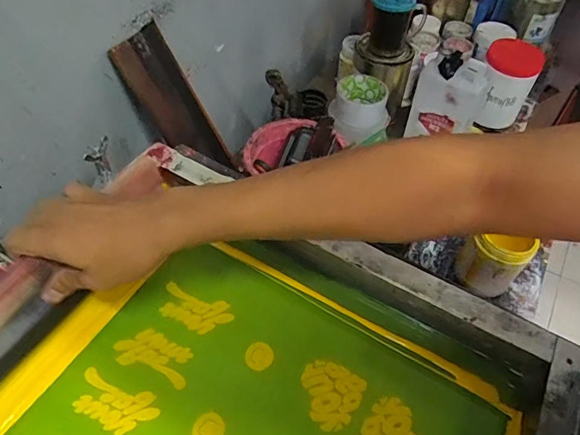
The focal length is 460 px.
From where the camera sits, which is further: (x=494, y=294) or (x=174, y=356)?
(x=494, y=294)

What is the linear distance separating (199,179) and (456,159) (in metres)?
0.31

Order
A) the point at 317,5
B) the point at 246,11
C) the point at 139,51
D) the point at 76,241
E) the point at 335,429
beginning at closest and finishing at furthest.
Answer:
1. the point at 76,241
2. the point at 335,429
3. the point at 139,51
4. the point at 246,11
5. the point at 317,5

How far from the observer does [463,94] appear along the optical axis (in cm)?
67.9

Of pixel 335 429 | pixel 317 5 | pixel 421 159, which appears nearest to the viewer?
pixel 421 159

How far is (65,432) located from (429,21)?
958 mm

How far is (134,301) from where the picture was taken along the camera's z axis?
1.535 ft

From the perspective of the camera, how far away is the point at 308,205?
333 mm

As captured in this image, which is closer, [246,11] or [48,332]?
[48,332]

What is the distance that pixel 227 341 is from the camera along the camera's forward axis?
1.464 ft

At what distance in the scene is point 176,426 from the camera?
0.40m

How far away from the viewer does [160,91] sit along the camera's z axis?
0.63 meters

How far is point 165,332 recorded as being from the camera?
17.70 inches

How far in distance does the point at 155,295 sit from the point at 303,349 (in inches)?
6.32

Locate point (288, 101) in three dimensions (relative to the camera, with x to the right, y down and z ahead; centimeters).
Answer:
(-0.2, -18.8, 74.2)

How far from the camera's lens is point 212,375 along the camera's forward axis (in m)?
0.42

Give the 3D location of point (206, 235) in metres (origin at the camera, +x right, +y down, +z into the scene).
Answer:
(-0.063, 0.013, 0.351)

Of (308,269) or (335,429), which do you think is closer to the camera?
(335,429)

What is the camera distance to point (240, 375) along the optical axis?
426 millimetres

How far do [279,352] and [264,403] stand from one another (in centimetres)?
4.8

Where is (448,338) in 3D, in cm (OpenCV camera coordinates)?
(16.0, 12.3, 45.6)

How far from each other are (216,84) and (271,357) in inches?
22.53

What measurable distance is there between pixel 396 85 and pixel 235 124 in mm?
340
